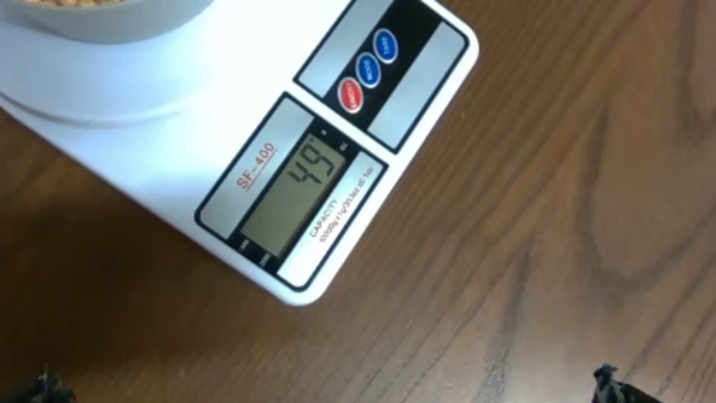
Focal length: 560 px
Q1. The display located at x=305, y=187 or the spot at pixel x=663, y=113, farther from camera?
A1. the spot at pixel x=663, y=113

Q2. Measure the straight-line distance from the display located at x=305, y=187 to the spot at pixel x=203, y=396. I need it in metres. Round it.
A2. 0.10 m

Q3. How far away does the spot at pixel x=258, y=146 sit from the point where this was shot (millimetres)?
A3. 234 mm

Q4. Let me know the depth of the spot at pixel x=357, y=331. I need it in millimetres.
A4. 242 mm

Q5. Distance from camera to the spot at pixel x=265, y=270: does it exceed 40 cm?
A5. no

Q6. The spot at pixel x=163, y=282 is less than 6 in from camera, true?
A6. no

